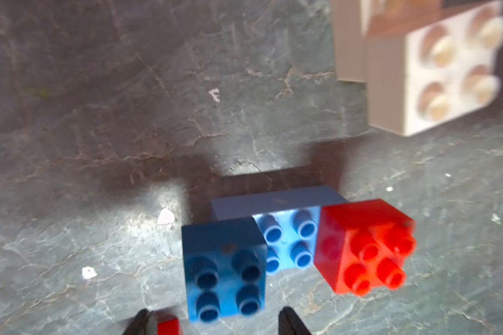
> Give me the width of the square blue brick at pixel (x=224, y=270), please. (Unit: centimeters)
About 3.0 centimetres
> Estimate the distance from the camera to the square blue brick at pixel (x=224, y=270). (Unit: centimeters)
About 9.4 centimetres
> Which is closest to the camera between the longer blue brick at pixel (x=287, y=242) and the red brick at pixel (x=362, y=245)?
The red brick
